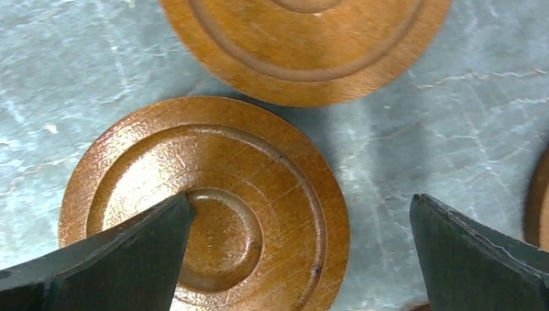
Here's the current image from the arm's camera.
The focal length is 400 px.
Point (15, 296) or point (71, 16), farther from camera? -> point (71, 16)
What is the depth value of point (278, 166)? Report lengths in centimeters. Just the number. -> 15.1
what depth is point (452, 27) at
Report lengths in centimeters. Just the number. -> 14.9
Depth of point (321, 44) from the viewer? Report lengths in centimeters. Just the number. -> 14.3
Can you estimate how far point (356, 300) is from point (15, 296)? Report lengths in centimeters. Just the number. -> 13.0
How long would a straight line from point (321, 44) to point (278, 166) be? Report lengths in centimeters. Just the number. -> 4.8
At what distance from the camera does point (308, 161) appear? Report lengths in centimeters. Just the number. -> 14.9
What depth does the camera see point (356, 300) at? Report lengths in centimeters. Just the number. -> 16.3
